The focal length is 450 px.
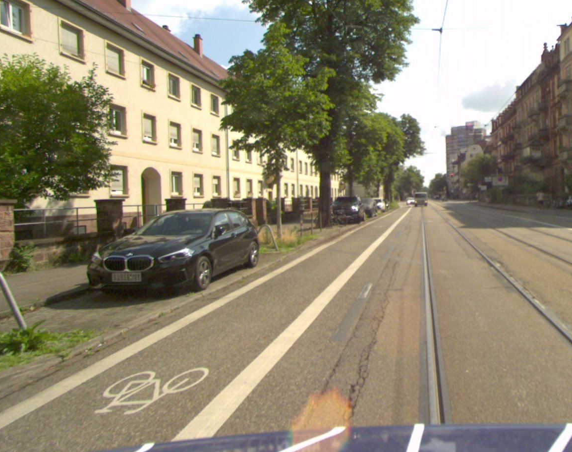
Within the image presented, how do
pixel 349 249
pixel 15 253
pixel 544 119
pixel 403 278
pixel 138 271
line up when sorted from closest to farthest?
pixel 138 271, pixel 403 278, pixel 15 253, pixel 349 249, pixel 544 119

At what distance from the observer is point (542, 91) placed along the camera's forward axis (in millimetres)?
53646

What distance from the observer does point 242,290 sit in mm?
9598

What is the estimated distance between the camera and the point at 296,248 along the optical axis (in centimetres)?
1505

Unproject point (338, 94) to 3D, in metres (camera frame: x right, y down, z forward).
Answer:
(2.35, -5.60, 19.25)

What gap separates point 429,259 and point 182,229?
19.2 feet

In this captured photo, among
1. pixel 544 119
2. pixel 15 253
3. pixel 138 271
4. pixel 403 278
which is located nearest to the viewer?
pixel 138 271

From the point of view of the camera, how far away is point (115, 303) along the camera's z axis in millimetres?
9291

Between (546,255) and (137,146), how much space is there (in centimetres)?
2220

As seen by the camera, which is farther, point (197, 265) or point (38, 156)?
point (38, 156)

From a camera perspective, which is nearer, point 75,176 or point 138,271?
point 138,271

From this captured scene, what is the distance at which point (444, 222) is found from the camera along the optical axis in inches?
978

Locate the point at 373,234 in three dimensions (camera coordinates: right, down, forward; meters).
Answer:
(4.01, 0.38, 20.00)

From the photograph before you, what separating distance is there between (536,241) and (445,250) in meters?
3.55

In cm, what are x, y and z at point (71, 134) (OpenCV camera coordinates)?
(-605, -283, 1599)

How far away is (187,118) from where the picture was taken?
3165 cm

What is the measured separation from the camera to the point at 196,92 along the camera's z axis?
109 feet

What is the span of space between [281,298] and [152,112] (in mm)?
22274

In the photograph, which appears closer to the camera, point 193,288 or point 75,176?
point 193,288

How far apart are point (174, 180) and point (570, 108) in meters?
41.3

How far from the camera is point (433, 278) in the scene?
8764 mm

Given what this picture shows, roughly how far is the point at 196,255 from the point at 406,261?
16.6 feet

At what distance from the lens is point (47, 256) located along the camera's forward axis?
12.8 meters
